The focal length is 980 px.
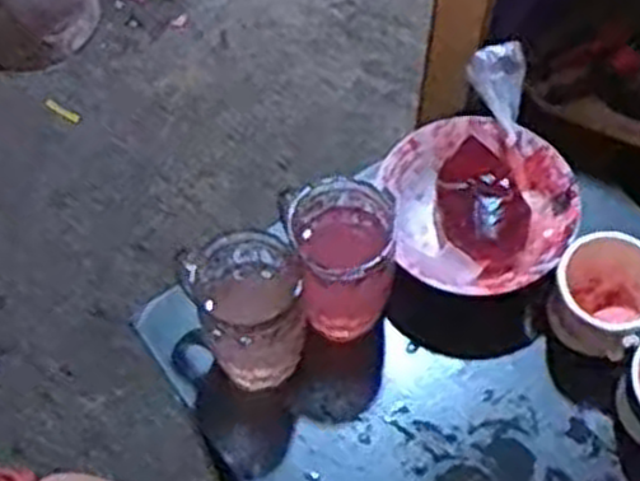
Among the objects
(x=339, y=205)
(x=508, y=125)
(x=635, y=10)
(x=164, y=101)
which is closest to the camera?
(x=339, y=205)

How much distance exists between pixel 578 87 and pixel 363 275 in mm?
381

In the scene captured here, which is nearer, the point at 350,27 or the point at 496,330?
the point at 496,330

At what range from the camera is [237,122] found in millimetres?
1834

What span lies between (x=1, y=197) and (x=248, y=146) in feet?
1.717

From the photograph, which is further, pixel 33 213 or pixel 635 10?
pixel 33 213

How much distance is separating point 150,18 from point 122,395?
0.794 metres

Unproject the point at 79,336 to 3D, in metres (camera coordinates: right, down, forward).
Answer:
(-0.408, 0.164, 1.664)

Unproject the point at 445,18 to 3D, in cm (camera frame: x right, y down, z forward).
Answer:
(11.1, -19.4, 87.9)

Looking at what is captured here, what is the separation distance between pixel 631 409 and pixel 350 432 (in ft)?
0.679

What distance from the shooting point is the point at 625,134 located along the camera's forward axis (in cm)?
92.9

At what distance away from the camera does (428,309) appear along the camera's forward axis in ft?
2.522

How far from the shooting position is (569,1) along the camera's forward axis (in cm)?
90.6

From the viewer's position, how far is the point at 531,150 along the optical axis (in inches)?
31.02

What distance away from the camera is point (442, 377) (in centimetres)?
75.8

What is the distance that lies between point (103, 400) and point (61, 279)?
227mm

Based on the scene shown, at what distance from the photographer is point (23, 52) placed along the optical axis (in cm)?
189.0

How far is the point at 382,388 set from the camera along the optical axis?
751mm

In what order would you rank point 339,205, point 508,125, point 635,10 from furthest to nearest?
point 635,10 > point 508,125 > point 339,205

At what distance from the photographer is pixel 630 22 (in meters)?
0.905

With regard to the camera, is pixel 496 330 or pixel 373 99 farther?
pixel 373 99

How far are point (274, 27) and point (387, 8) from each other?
232 mm

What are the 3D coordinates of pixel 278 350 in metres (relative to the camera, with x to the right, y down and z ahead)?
(-0.030, 0.079, 0.696)
